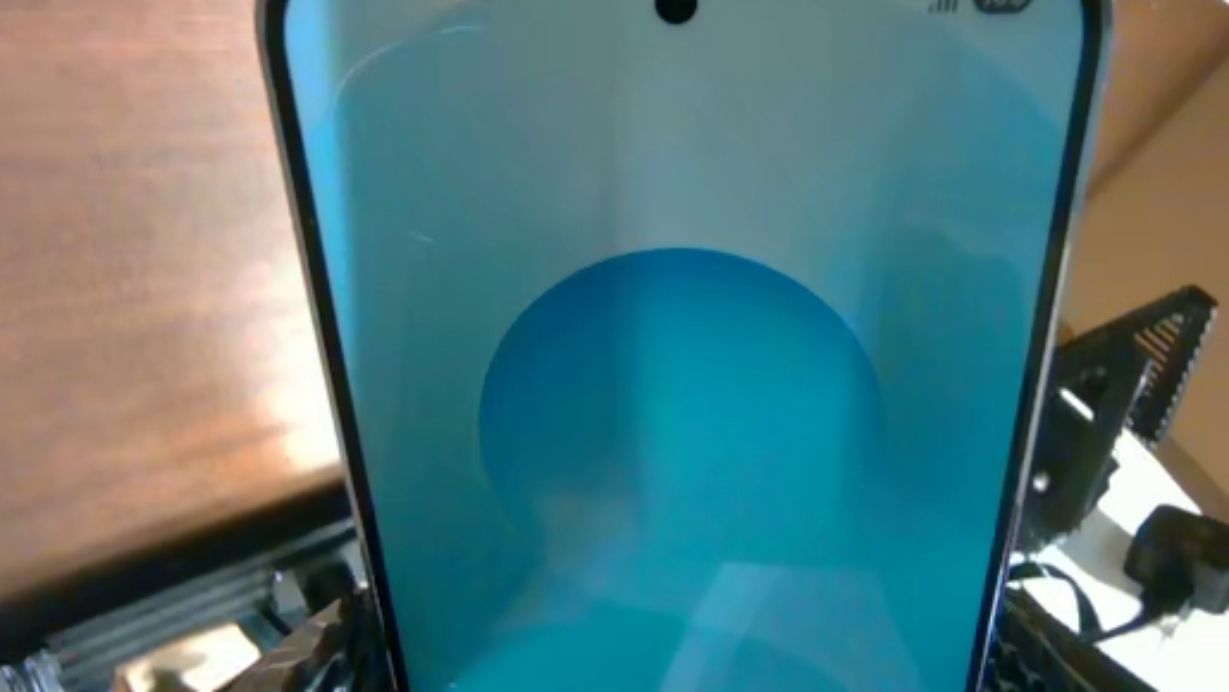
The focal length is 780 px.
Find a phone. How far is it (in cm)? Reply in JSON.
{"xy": [681, 156], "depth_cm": 7.2}
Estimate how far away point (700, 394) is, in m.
0.079
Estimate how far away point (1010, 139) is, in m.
0.070
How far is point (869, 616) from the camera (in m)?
0.088
